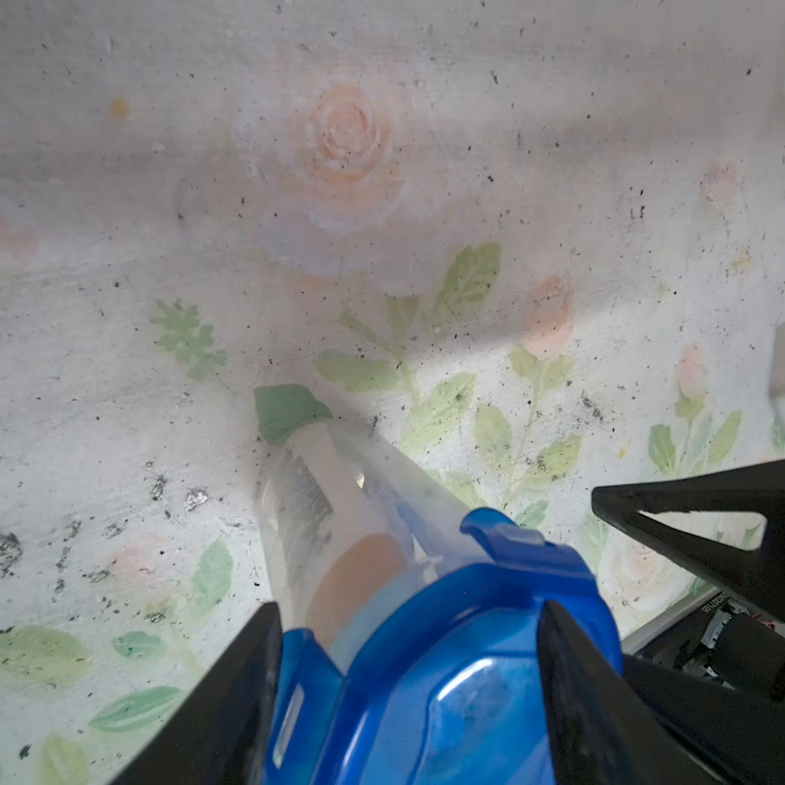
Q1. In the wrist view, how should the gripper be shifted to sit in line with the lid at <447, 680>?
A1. 7 mm right and 8 mm down

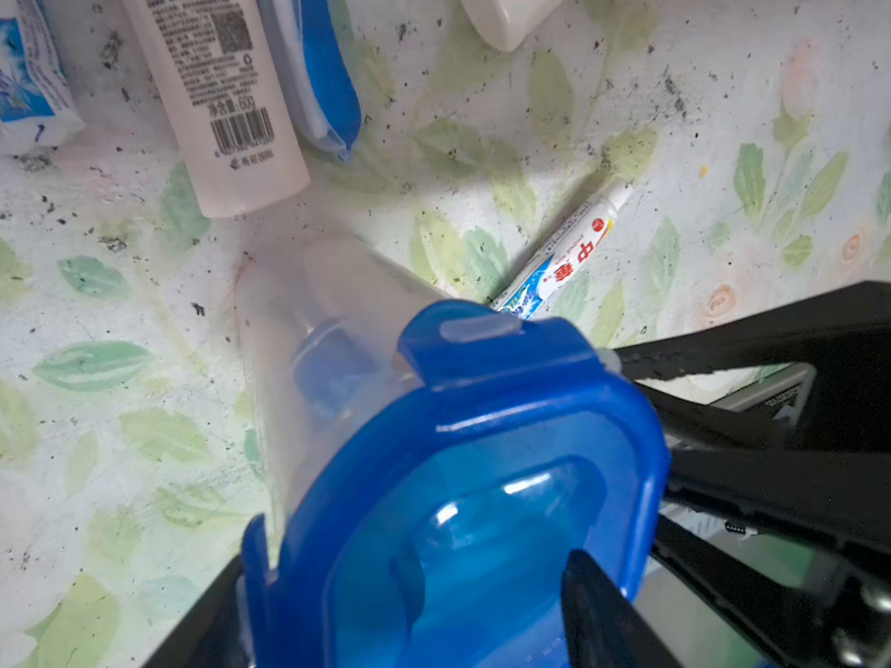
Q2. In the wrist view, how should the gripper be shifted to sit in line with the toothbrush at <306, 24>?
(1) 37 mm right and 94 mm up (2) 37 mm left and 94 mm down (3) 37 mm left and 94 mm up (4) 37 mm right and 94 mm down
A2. 3

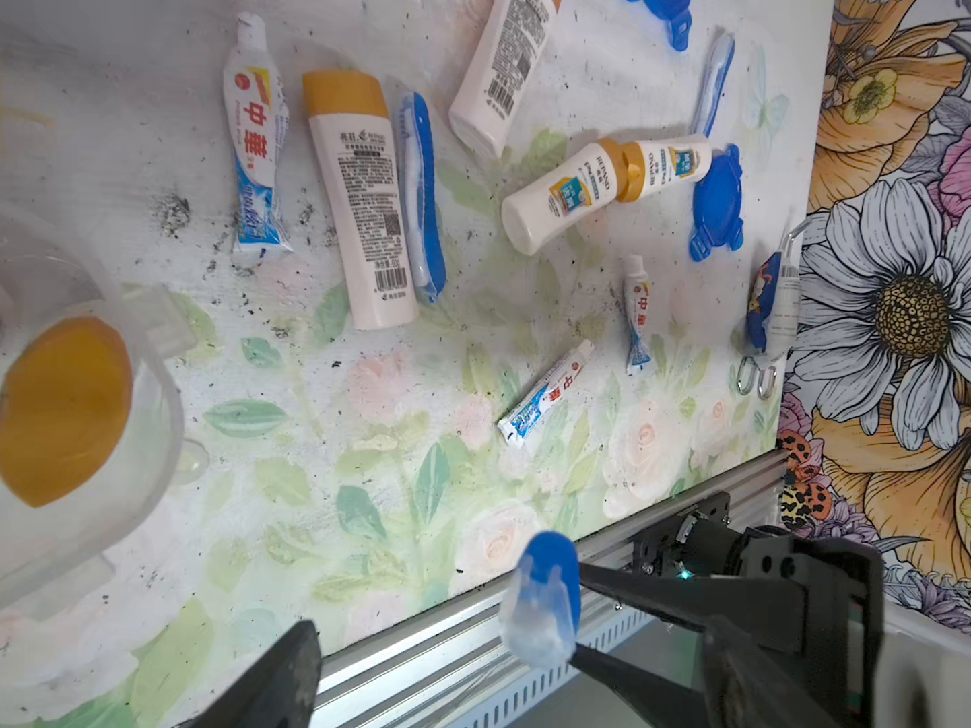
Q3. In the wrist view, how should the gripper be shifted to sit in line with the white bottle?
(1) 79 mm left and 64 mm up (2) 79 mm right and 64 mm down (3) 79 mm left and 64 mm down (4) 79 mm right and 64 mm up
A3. 1

